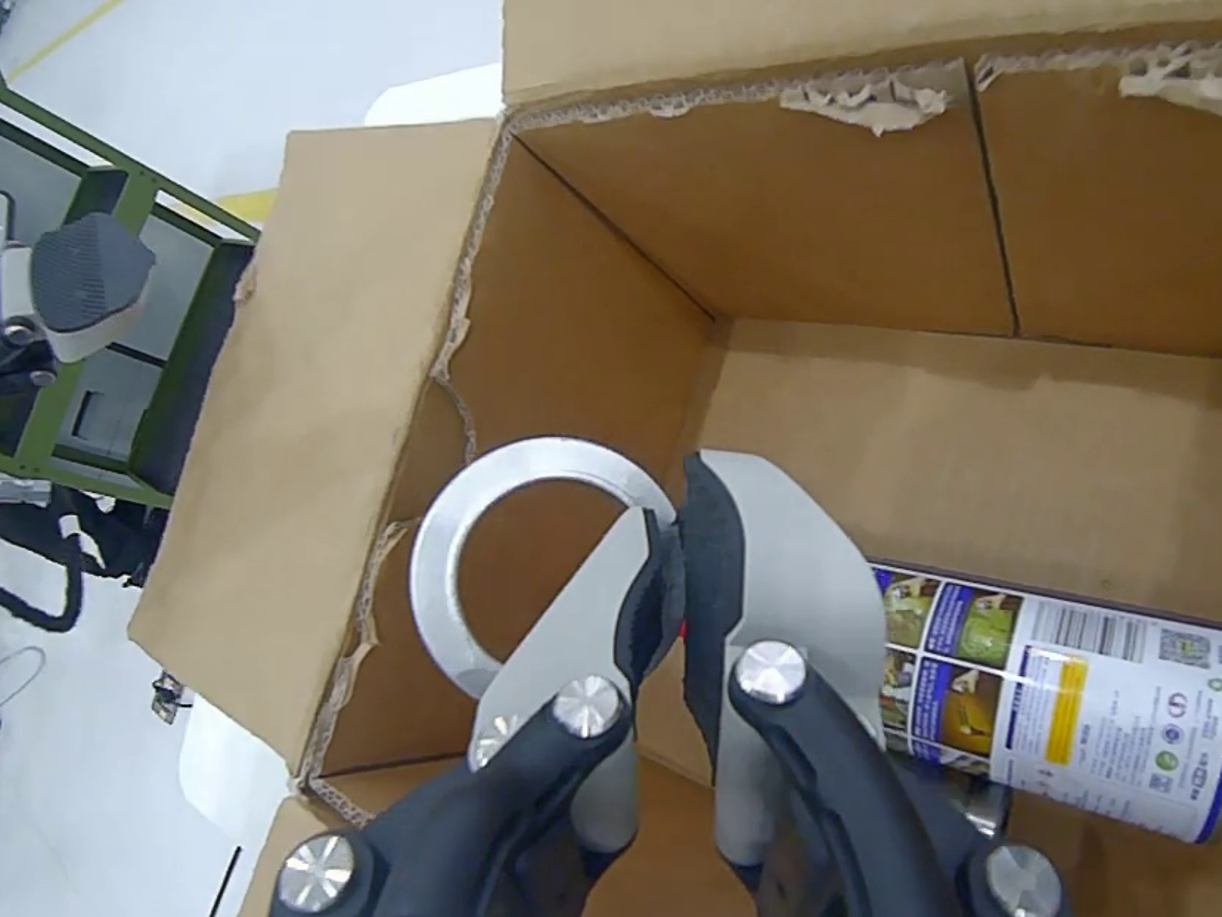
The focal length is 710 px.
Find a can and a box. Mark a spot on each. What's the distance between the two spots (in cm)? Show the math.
Can: pixel (1089, 703), depth ≈ 19.3 cm
Box: pixel (1141, 195), depth ≈ 17.3 cm
Offset across the image ≈ 13.5 cm
Depth offset = 19.3 - 17.3 = 2.0 cm
Total distance = √(offset across the image² + depth offset²) = √(13.5² + 2.0²) = 13.6 cm
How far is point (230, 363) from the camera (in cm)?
27.6
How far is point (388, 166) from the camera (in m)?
0.249
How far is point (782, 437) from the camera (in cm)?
32.8
